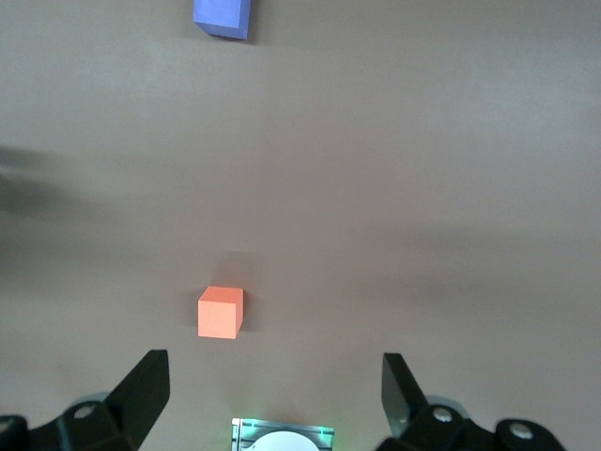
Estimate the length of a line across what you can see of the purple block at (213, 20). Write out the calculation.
True size ~ 7.7 cm
Edge pixels: (192, 20), (249, 20)
Apparent size = 249 - 192 = 57 px
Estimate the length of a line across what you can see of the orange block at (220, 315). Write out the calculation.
True size ~ 8.4 cm
Edge pixels: (220, 287), (220, 338)
Apparent size = 338 - 287 = 51 px
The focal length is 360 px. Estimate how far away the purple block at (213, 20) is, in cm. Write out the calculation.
Depth = focal length * true size / apparent size = 360 * 7.7 / 57 = 48.6 cm
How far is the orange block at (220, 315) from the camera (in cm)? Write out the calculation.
Depth = focal length * true size / apparent size = 360 * 8.4 / 51 = 59.3 cm
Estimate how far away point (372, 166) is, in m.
0.564
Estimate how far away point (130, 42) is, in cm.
52.6
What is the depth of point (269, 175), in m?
0.571
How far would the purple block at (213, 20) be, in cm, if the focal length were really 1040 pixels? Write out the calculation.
Depth = focal length * true size / apparent size = 1040 * 7.7 / 57 = 140.5 cm
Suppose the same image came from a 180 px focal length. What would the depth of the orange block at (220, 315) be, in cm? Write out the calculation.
Depth = focal length * true size / apparent size = 180 * 8.4 / 51 = 29.6 cm
